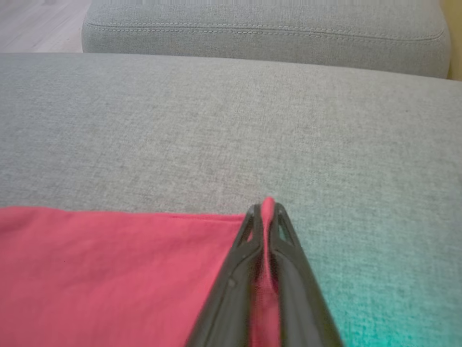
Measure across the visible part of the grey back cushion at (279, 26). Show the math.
Real size: about 49.3 cm
Endpoints: (87, 13), (450, 39)
Apparent size = sqrt((450 - 87)^2 + (39 - 13)^2) = 364 px
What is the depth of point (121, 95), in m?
0.16
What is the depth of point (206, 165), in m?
0.12
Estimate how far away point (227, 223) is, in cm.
10.3
